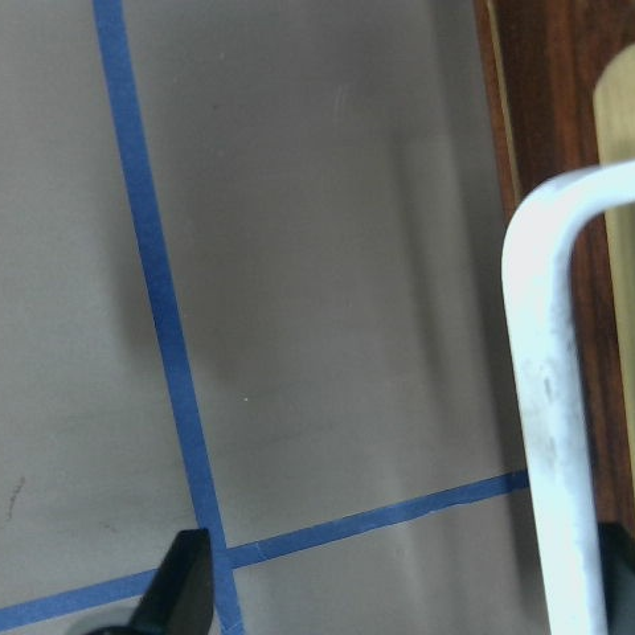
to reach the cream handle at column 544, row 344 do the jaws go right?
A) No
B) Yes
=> B) Yes
